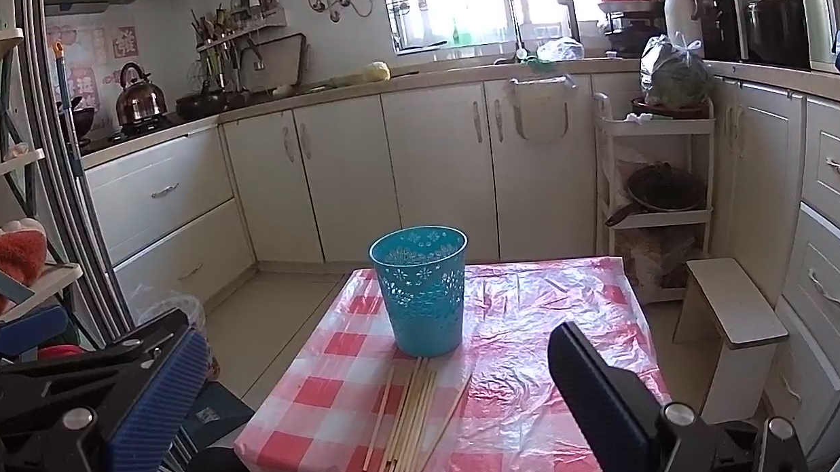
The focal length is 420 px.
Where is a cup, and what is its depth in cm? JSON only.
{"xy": [421, 292], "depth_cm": 53.2}
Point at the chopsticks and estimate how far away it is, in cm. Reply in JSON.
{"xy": [412, 421], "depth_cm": 45.7}
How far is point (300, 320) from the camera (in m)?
1.527
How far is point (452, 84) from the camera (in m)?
1.376
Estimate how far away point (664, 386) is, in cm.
38.5
